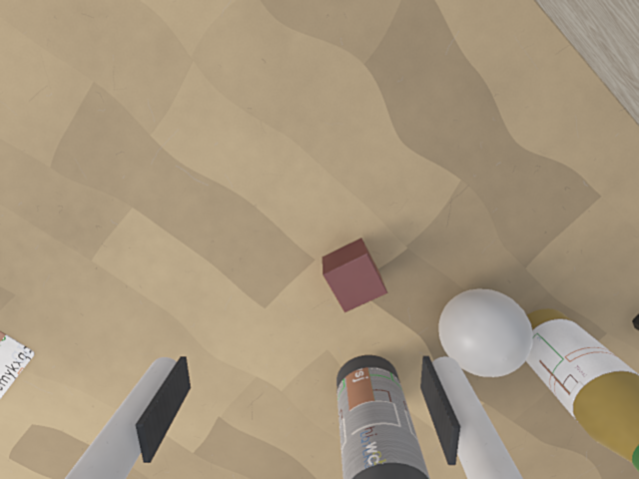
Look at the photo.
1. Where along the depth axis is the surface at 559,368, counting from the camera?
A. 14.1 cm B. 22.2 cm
B
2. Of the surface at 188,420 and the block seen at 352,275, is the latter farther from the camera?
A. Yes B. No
B
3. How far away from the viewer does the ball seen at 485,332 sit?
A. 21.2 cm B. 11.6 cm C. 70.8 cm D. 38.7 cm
A
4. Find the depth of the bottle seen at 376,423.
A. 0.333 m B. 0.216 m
B
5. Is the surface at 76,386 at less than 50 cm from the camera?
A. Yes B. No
A
